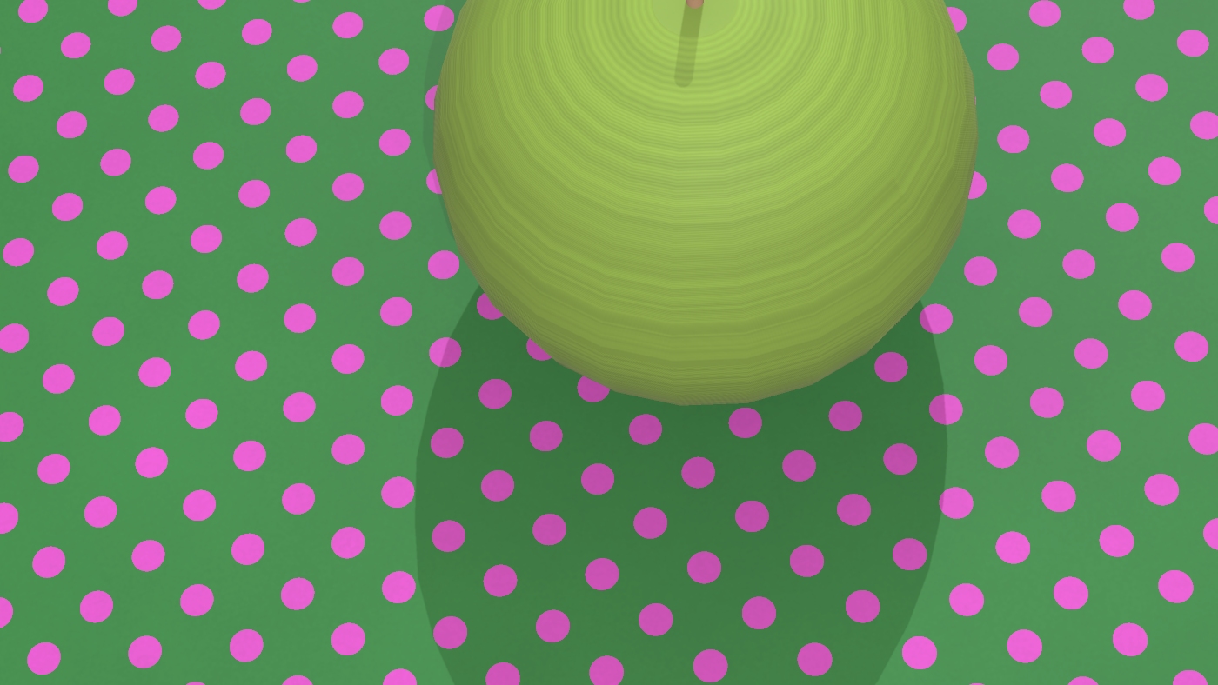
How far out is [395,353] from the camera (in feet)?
1.343

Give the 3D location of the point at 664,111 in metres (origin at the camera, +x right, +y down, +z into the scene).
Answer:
(0.007, -0.031, 0.341)

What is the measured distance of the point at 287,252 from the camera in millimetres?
418

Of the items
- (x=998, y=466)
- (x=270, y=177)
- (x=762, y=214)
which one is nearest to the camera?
(x=762, y=214)

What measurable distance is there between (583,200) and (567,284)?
0.54 inches

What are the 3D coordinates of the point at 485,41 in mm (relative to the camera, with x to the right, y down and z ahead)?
(-18, -43, 358)

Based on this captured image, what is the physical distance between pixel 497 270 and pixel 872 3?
2.56 inches

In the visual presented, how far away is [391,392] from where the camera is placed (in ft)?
1.334

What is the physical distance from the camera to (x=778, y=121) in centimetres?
34.2

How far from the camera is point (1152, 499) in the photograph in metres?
0.390

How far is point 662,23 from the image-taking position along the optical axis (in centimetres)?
34.5

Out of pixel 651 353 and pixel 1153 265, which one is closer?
pixel 651 353

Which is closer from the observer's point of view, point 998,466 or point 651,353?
point 651,353

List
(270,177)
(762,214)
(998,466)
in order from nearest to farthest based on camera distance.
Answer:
1. (762,214)
2. (998,466)
3. (270,177)

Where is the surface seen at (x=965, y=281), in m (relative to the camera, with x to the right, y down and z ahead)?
(0.057, -0.010, 0.408)

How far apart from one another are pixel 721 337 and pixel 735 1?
1.83 inches

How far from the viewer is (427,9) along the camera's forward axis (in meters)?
0.436

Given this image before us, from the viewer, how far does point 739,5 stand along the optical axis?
345mm

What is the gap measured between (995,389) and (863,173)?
0.067 m

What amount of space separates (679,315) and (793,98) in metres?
0.034

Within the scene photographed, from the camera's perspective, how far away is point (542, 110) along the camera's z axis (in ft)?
1.141
